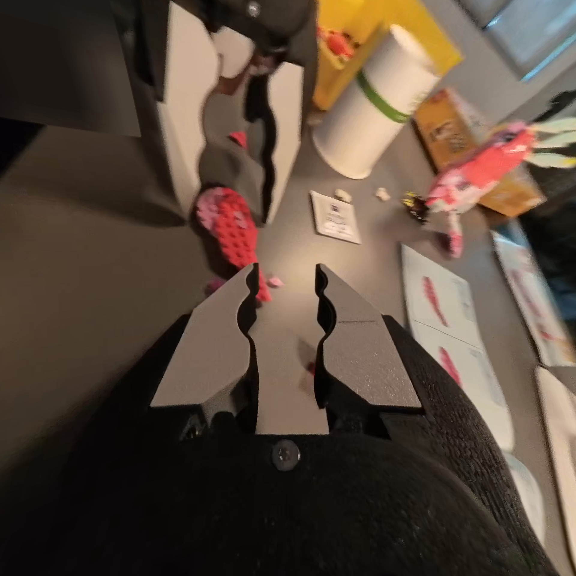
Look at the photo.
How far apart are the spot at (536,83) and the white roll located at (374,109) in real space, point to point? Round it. approximately 371 cm
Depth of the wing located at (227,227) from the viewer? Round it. approximately 17 cm
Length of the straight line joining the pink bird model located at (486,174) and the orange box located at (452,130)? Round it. approximately 22 cm
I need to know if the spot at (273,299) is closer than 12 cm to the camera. no
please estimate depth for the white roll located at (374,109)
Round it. approximately 23 cm
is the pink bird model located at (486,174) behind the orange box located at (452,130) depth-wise no
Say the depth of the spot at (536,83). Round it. approximately 240 cm
